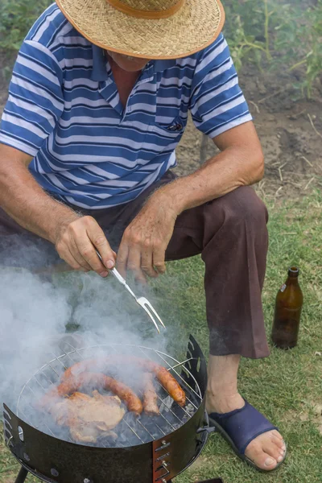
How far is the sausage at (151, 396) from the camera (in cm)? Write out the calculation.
Edge pixels: (146, 372), (151, 414)
Actual size ≈ 15.5 cm
Size in pixels = √((151 − 146)² + (414 − 372)²) = 42 px
Focal length ≈ 620 px
Distance from the camera = focal length × actual size / size in pixels = 620 × 15.5 / 42 = 228.8 cm
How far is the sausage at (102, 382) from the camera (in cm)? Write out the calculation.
Edge pixels: (47, 393), (142, 405)
Actual size ≈ 35.6 cm
Size in pixels = √((142 − 47)² + (405 − 393)²) = 96 px
Distance from the camera = focal length × actual size / size in pixels = 620 × 35.6 / 96 = 229.9 cm
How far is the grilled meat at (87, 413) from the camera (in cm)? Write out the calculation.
Edge pixels: (50, 412), (125, 412)
Actual size ≈ 26.2 cm
Size in pixels = 125 − 50 = 75 px
Distance from the camera = focal length × actual size / size in pixels = 620 × 26.2 / 75 = 216.6 cm
